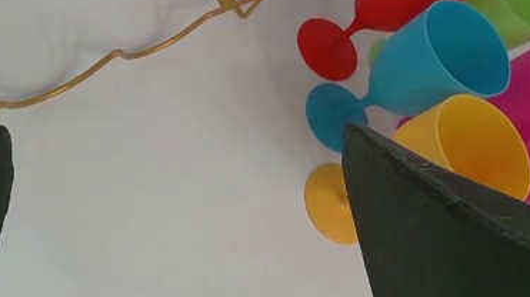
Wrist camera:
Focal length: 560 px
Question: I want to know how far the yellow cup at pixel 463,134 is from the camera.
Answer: The camera is 16.8 inches from the yellow cup at pixel 463,134.

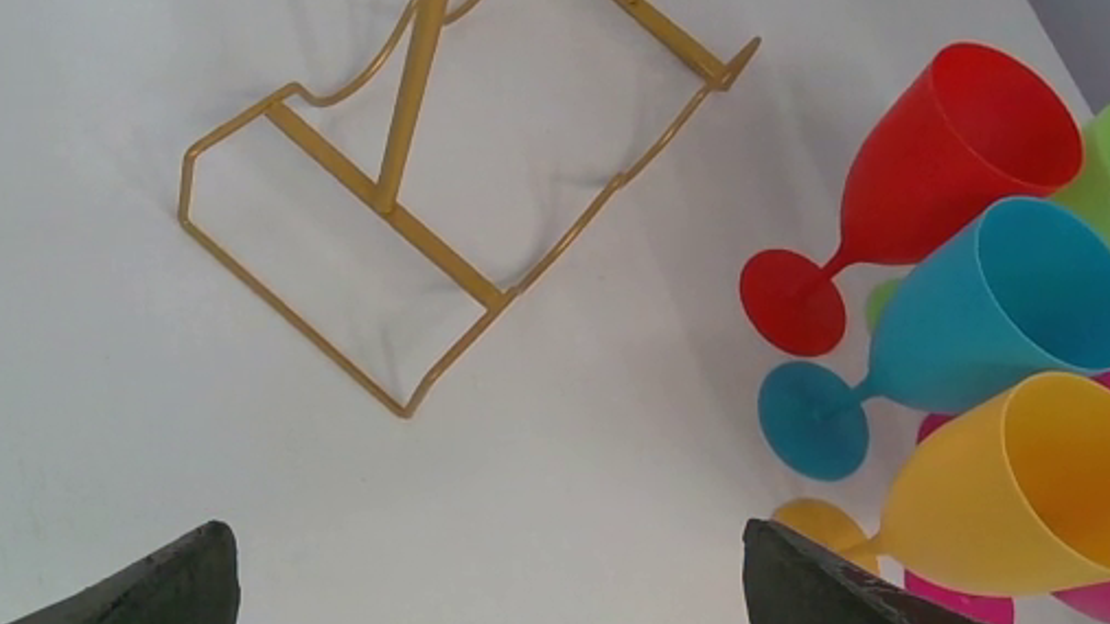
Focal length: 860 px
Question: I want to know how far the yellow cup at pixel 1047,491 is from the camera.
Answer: The camera is 14.4 inches from the yellow cup at pixel 1047,491.

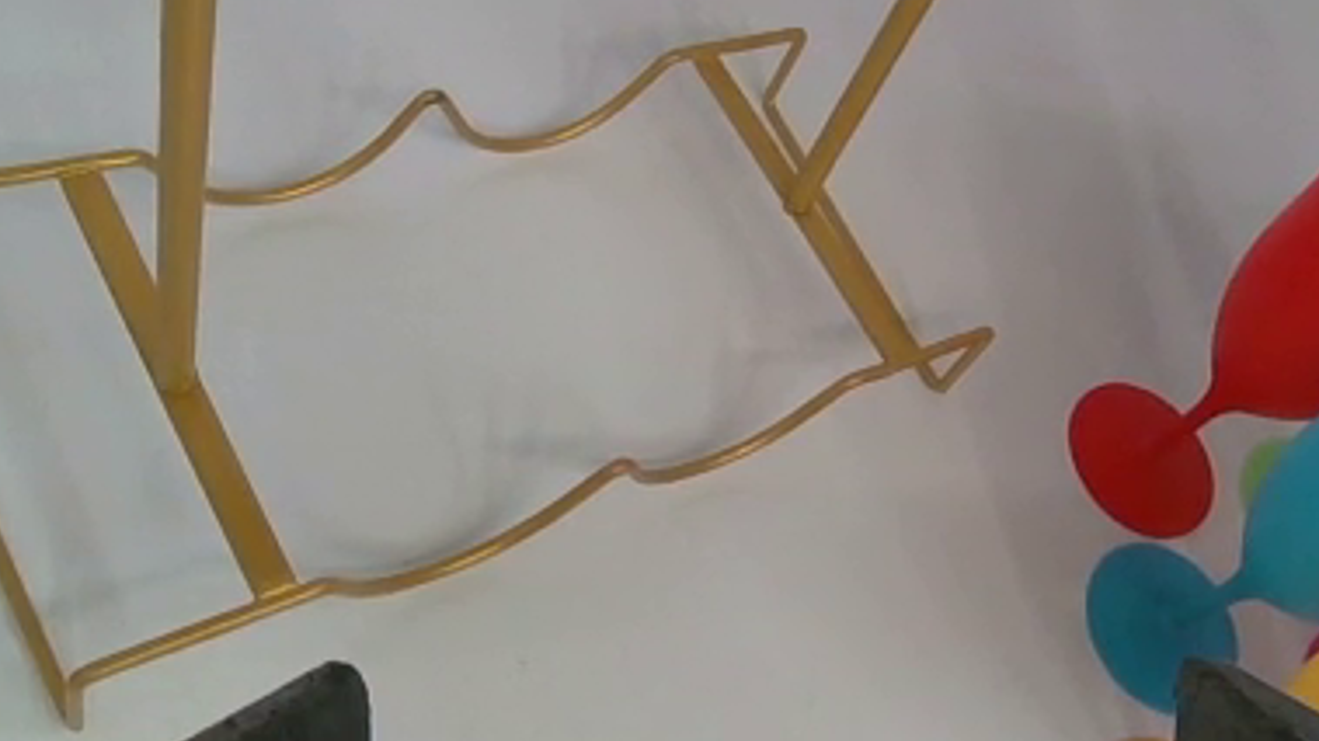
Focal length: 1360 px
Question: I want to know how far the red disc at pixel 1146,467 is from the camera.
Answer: The camera is 23.1 inches from the red disc at pixel 1146,467.

